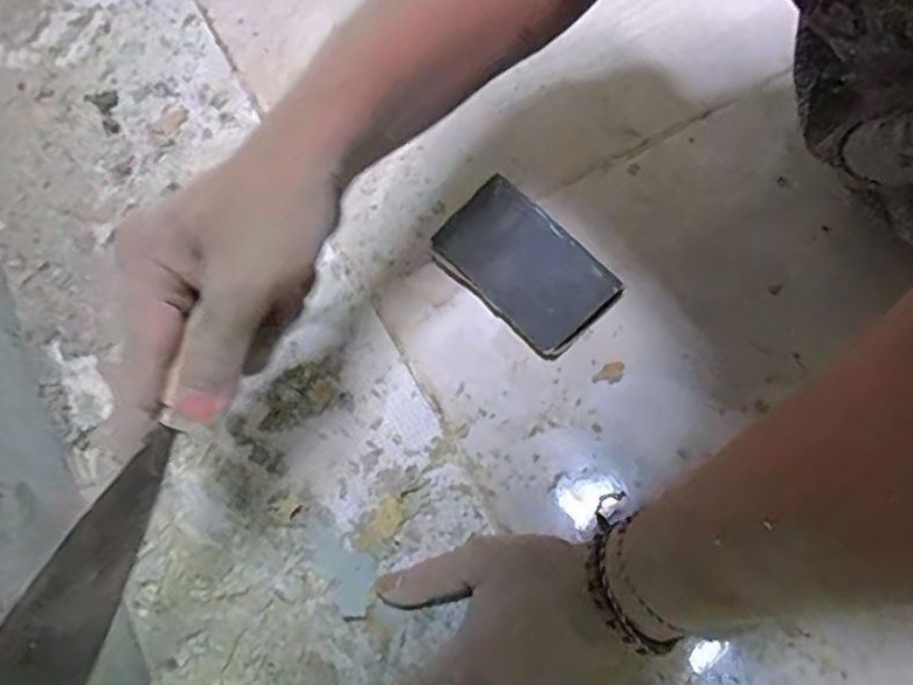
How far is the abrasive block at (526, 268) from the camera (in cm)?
46.0
